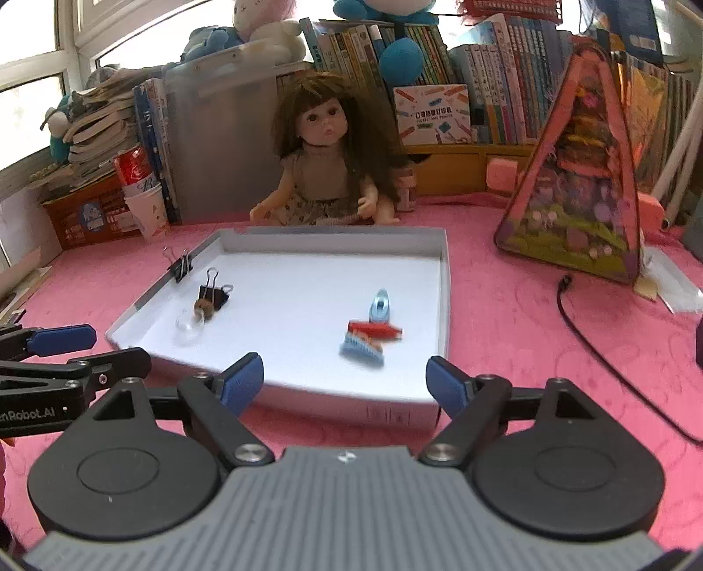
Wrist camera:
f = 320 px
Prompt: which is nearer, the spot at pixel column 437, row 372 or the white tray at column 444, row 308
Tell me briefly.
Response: Looks like the spot at pixel column 437, row 372.

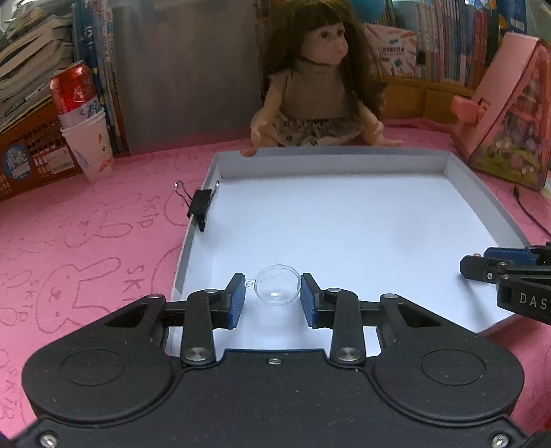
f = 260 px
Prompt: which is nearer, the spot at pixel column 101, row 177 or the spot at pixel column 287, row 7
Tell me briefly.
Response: Looks like the spot at pixel column 287, row 7.

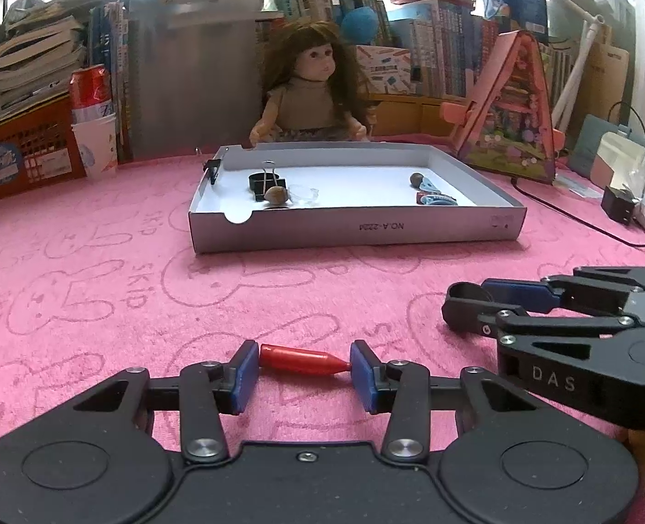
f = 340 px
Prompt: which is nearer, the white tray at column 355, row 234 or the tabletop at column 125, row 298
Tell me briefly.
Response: Looks like the tabletop.

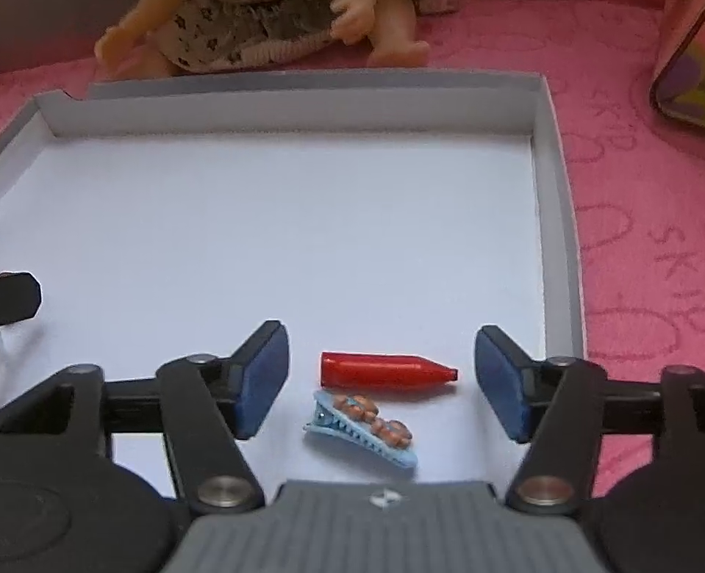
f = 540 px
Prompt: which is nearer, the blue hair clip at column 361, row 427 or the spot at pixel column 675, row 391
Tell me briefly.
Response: Looks like the spot at pixel column 675, row 391.

